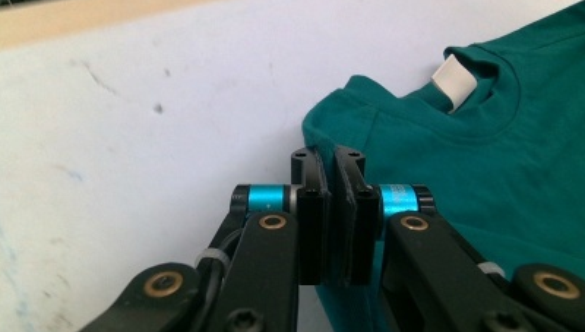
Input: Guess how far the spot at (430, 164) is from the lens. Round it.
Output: 19 cm.
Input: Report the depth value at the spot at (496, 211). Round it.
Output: 17 cm.
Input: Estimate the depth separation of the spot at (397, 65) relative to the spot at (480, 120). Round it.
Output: 4 cm.
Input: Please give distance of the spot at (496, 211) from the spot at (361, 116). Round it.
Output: 9 cm.
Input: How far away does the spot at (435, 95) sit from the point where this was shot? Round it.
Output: 22 cm.
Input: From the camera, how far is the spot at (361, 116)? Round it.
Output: 19 cm.
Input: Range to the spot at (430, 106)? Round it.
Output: 21 cm.
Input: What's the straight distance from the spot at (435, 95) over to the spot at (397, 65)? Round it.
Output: 5 cm.
